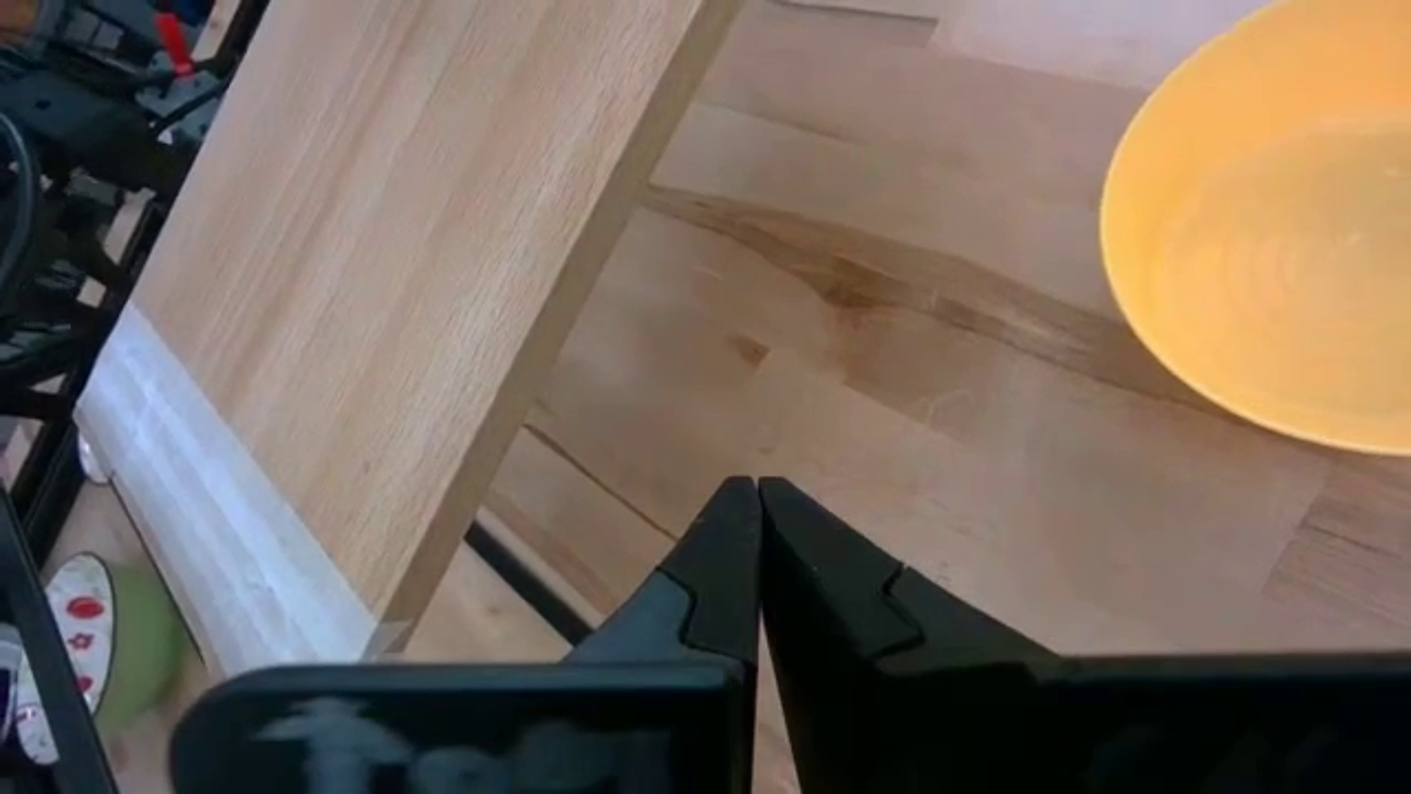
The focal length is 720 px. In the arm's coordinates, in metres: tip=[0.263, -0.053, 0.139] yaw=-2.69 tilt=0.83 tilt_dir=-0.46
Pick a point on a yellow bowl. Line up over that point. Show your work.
Yellow bowl: at (1293, 221)
Going straight down, the gripper lands at: (995, 555)
Offset right in the image ~ 0.091 m
Offset up in the image ~ 0.090 m
Image right, in the arm's axes = (cos(yaw), sin(yaw)) = (cos(-2.69), sin(-2.69)) = (-0.900, -0.436)
Image up, in the arm's axes = (-sin(yaw), cos(yaw)) = (0.436, -0.900)
Move = offset right * image right + offset up * image up = 0.091 * (-0.900, -0.436) + 0.090 * (0.436, -0.900) = (-0.043, -0.121) m
Target = tip + move = (0.263, -0.053) + (-0.043, -0.121) = (0.220, -0.174) m
Length of the move = sqrt((-0.043)**2 + (-0.121)**2) = 0.128 m
Lined up before the move (within 0.02 m)? 0.128 >= 0.02, so no
